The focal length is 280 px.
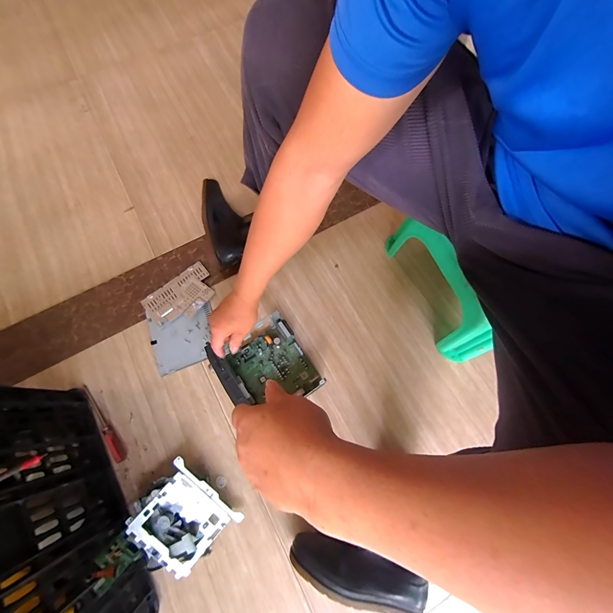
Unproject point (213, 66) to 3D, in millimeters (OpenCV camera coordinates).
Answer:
(-341, -875, 1034)

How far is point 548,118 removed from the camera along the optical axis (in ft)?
0.705

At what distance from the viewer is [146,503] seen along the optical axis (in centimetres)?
55.2

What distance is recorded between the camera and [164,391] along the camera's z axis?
2.179 ft

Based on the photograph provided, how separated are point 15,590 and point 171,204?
809 millimetres

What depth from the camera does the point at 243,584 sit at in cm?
56.3

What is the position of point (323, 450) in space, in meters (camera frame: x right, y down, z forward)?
(0.011, 0.094, 0.185)

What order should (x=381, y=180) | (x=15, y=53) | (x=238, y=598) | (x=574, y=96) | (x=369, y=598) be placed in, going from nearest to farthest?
(x=574, y=96) → (x=381, y=180) → (x=369, y=598) → (x=238, y=598) → (x=15, y=53)

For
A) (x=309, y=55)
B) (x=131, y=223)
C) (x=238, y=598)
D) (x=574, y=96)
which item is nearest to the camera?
(x=574, y=96)

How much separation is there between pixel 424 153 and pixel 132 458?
801mm

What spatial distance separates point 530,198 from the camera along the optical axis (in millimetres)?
318

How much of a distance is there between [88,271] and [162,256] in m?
0.201

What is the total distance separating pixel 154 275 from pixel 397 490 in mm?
773

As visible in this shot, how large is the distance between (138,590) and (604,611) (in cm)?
74.0

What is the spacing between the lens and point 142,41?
1.090 meters

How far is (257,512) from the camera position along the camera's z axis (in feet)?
1.938

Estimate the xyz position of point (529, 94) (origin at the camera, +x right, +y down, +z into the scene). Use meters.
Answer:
(0.168, -0.160, 0.214)

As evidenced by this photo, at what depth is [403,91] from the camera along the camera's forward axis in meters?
0.256

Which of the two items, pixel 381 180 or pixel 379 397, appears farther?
pixel 379 397

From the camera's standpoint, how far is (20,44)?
105.8 centimetres

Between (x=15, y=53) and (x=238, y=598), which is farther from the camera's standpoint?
(x=15, y=53)

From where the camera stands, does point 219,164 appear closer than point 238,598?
No

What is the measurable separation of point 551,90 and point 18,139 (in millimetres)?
1346
